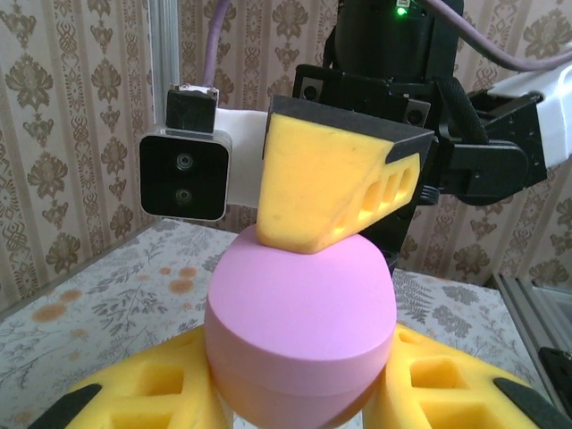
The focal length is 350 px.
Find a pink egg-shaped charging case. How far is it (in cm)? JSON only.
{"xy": [300, 325], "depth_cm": 6.1}
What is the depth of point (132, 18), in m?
0.63
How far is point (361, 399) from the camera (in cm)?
6.5
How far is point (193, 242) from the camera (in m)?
0.70
